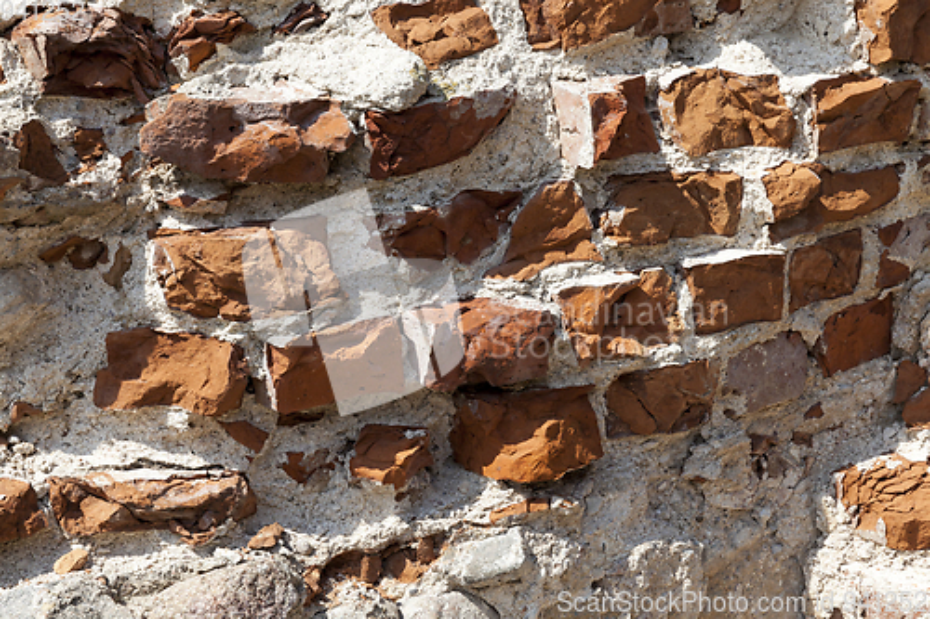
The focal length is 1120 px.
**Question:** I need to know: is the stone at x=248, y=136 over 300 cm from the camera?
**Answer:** no

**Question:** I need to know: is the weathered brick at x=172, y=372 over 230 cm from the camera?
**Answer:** no

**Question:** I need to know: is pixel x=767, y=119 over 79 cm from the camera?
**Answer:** yes

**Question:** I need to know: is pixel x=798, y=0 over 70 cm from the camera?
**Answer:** yes

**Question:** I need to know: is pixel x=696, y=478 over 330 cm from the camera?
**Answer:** no

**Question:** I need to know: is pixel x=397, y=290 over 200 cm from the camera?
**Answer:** no

